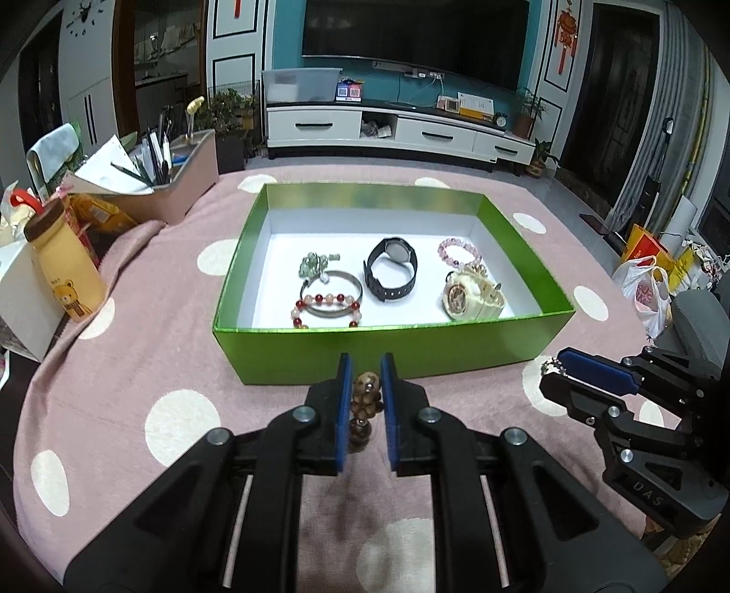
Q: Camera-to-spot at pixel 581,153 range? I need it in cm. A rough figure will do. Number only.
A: 199
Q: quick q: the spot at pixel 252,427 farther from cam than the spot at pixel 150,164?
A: No
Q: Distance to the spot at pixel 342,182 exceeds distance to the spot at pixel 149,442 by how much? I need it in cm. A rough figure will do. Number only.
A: 16
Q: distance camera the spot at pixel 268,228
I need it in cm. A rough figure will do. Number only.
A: 32
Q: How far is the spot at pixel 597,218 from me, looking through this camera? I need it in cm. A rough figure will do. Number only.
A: 176
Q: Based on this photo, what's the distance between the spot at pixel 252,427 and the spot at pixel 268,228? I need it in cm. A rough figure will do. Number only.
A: 23
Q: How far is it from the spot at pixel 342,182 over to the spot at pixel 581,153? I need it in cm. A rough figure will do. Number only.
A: 309
